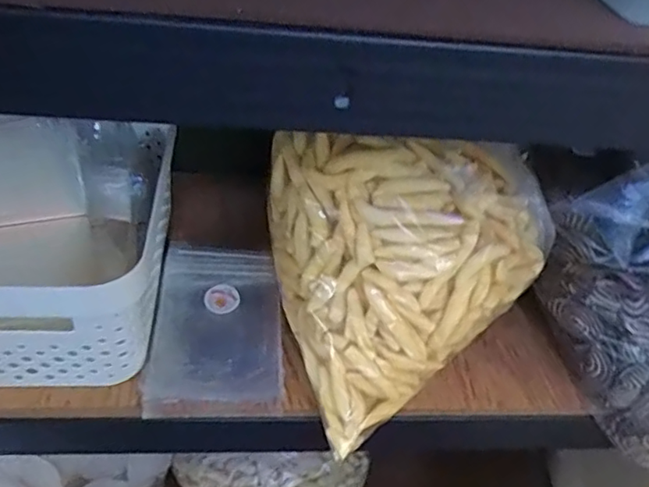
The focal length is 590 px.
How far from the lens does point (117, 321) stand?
0.40 metres

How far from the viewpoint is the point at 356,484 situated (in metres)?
0.76

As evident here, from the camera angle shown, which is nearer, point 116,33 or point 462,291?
point 116,33

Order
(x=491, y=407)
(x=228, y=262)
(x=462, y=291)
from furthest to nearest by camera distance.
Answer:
(x=228, y=262) → (x=491, y=407) → (x=462, y=291)

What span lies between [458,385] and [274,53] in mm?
331

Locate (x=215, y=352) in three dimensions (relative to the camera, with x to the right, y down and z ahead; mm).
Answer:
(-87, 87, 474)

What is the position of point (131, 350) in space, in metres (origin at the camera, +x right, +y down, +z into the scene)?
(-0.141, 0.078, 0.434)

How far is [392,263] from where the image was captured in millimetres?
407

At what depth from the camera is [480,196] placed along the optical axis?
421 millimetres

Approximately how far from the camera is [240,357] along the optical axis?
47.0 cm

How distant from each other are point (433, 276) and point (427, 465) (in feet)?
2.25

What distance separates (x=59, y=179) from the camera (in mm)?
423

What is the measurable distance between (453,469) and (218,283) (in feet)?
2.13

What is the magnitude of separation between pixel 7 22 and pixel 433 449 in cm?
93.1

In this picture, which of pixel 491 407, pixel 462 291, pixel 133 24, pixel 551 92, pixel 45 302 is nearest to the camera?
pixel 133 24

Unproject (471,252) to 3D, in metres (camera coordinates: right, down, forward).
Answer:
(0.101, 0.006, 0.407)

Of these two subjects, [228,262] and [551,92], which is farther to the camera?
[228,262]

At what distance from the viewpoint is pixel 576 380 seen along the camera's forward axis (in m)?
0.49

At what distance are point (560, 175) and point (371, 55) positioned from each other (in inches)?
12.41

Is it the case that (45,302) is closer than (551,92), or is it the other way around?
(551,92)

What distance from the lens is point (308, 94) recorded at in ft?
0.86

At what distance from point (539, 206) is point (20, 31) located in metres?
0.35

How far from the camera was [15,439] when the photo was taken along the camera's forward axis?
1.446 feet
